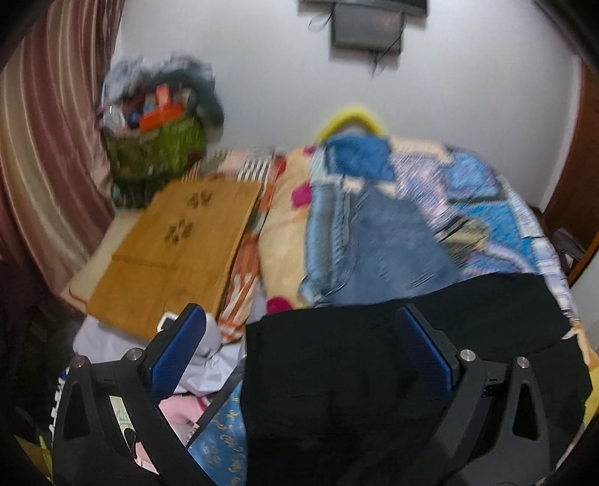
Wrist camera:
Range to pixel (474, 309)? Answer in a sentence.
Pixel (474, 309) sits 23.9 centimeters from the camera.
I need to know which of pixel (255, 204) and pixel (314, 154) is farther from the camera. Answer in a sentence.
As for pixel (255, 204) and pixel (314, 154), the farther away is pixel (314, 154).
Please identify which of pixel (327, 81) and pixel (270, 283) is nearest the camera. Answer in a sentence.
In the depth comparison of pixel (327, 81) and pixel (270, 283), the closer one is pixel (270, 283).
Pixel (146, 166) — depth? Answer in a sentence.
The depth of pixel (146, 166) is 108.9 centimeters.
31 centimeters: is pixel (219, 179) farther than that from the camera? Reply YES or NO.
YES
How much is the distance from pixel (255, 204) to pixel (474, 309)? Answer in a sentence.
The vector from pixel (255, 204) to pixel (474, 309) has a length of 54.3 centimeters.
